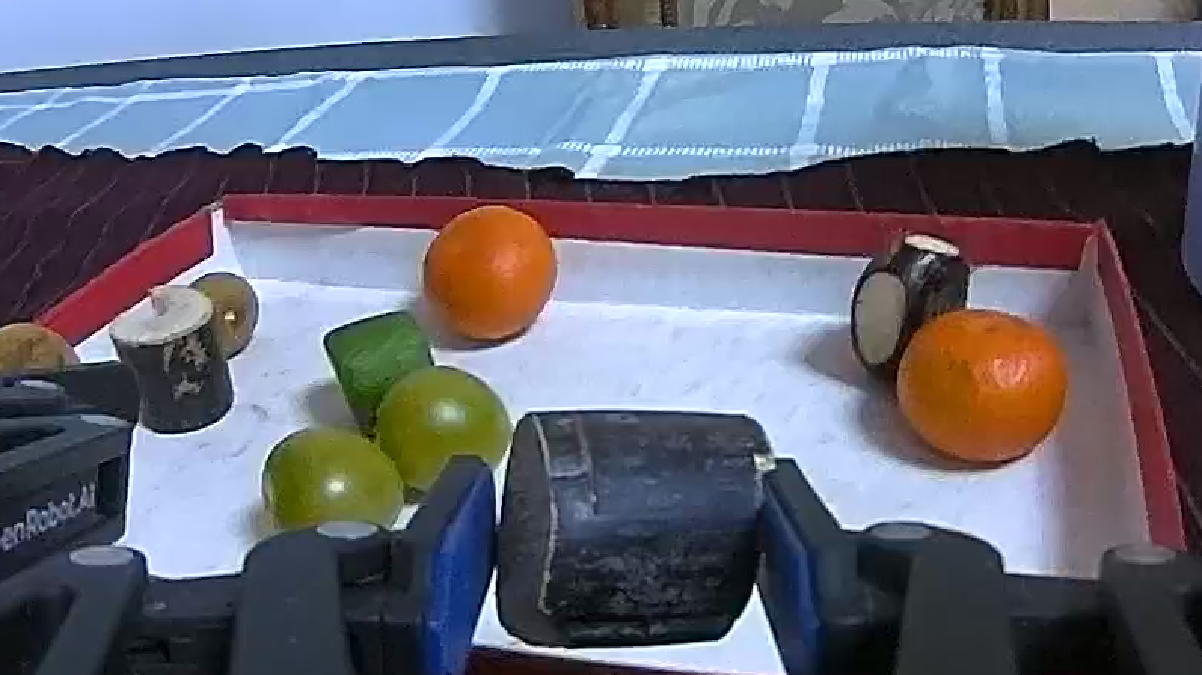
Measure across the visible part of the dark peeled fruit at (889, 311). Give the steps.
True size ≈ 4.0 cm
Endpoints: (854, 347), (955, 246)
Apparent size = √((955 - 854)² + (347 - 246)²) = 143 px
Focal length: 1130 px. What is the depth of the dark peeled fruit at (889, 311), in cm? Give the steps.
Depth = focal length × true size / apparent size = 1130 × 4.0 / 143 = 31.6 cm
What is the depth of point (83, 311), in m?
0.345
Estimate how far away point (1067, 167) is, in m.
0.434
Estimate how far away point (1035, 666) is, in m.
0.088
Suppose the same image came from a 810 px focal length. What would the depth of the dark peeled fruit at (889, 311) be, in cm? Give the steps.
Depth = focal length × true size / apparent size = 810 × 4.0 / 143 = 22.7 cm
